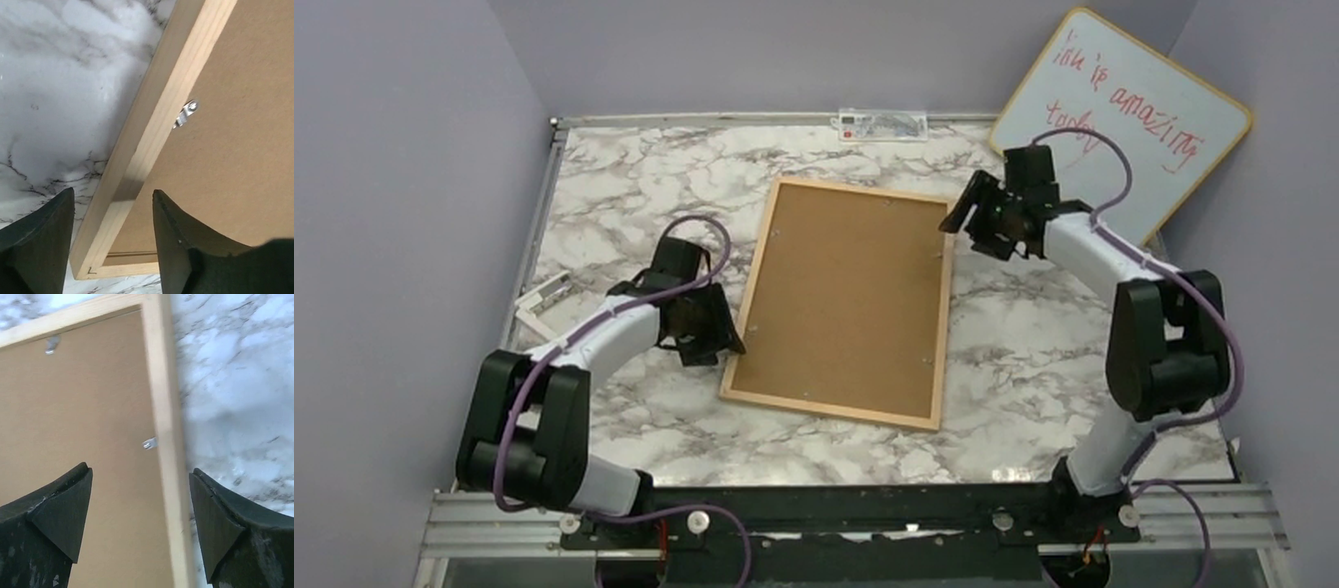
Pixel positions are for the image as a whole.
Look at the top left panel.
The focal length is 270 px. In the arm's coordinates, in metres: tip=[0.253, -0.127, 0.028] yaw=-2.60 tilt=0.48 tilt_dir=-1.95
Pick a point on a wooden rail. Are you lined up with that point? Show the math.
Wooden rail: pixel (164, 96)
Where the gripper would land: (113, 194)
Offset right in the image ≈ 0.022 m
Offset up in the image ≈ 0.056 m
Image right, in the arm's axes = (cos(yaw), sin(yaw)) = (cos(-2.60), sin(-2.60)) = (-0.857, -0.516)
Image up, in the arm's axes = (-sin(yaw), cos(yaw)) = (0.516, -0.857)
Move = offset right × image right + offset up × image up = 0.022 × (-0.857, -0.516) + 0.056 × (0.516, -0.857) = (0.010, -0.059) m
Goal = tip + move = (0.253, -0.127) + (0.010, -0.059) = (0.263, -0.186) m
Length of the move = √(0.010² + (-0.059)²) = 0.060 m
Lined up (within 0.02 m)? 0.060 ≥ 0.02, so no
